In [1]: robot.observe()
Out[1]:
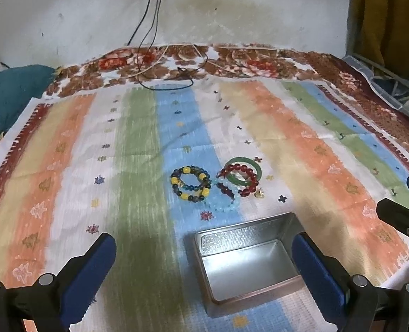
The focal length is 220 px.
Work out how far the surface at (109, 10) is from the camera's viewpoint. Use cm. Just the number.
74.5

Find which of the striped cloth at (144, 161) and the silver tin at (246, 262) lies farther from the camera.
striped cloth

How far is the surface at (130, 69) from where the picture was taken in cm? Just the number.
83.3

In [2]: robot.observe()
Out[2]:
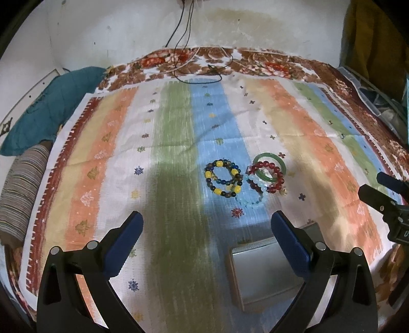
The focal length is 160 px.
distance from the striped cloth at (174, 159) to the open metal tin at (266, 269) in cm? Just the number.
28.4

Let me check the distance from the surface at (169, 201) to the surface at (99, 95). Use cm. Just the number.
66.7

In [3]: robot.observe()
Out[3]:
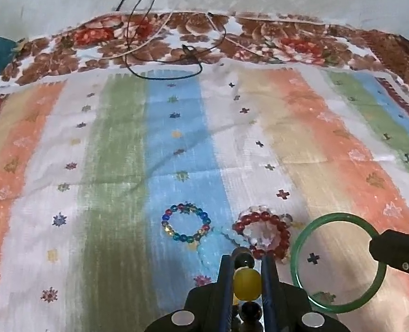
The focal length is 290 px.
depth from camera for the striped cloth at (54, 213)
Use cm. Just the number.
37.7

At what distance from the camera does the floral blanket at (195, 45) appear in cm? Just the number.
83.1

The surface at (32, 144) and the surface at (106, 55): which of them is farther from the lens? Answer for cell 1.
surface at (106, 55)

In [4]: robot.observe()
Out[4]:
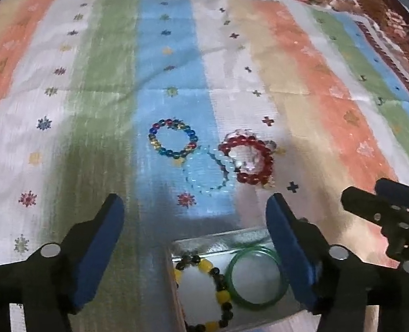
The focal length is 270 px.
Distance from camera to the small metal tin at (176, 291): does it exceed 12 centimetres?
Yes

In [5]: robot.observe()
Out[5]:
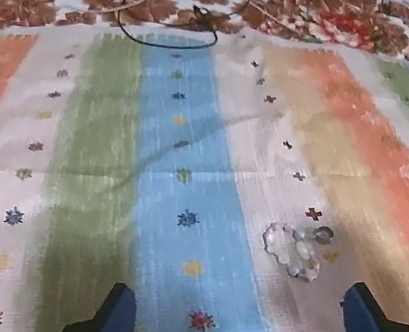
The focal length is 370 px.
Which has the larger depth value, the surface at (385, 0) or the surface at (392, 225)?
surface at (385, 0)

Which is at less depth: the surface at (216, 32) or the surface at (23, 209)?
surface at (23, 209)

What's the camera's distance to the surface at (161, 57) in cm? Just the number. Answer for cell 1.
90.7

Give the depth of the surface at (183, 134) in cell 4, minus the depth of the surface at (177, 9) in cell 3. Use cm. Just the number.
-55.1

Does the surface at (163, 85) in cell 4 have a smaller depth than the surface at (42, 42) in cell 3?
Yes

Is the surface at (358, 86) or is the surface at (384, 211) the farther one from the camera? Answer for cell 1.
surface at (358, 86)

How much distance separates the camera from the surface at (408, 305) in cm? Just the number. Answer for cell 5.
32.0

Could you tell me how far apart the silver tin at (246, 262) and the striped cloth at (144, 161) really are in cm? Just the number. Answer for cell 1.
28.2

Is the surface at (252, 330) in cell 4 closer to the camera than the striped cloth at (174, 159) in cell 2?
Yes

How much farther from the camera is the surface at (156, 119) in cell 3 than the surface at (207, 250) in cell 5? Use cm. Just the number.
20.2

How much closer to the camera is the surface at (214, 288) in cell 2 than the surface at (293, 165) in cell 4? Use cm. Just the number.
18.2

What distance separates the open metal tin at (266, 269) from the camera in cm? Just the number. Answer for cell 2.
20.3

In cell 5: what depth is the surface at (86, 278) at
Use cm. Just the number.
31.4

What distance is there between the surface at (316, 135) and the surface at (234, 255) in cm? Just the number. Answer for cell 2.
42.1

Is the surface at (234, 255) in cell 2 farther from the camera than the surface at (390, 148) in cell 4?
No

